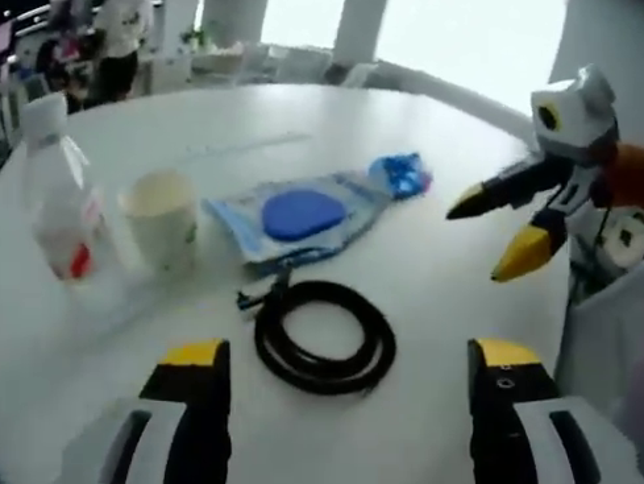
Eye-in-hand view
- Does the gap between the lens and the blue disc at (303,215) exceed 180 millimeters?
- yes
- Where along the depth axis is pixel (415,373), counting from the camera?
- 199 millimeters
- Tell me the distance between the camera and the white table at (310,140).
- 553 millimeters
- Could you check which is nearer to the camera, the paper cup at (162,220) or pixel (331,253)?
- the paper cup at (162,220)
- Of pixel (433,41) and the small blue packet at (399,172), which one is farther from the camera?
- pixel (433,41)
- I need the actual distance from pixel (482,21) to the blue disc at (303,215), not the on-screen one.
- 2611 millimeters
- The paper cup at (162,220) to the white table at (310,140), how far?
- 430 millimeters
